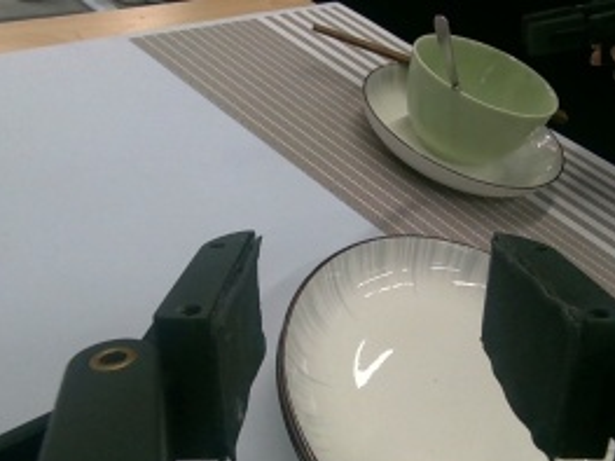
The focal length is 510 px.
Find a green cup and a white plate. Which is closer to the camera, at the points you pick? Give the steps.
Green cup: at (473, 122), depth ≈ 36.9 cm
White plate: at (401, 420), depth ≈ 23.7 cm
Comparison: 23.7 < 36.9
Closer: white plate
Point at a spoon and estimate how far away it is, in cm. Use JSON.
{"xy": [452, 78], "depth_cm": 36.2}
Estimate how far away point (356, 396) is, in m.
0.236
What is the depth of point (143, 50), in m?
0.417
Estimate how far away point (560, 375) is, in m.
0.078
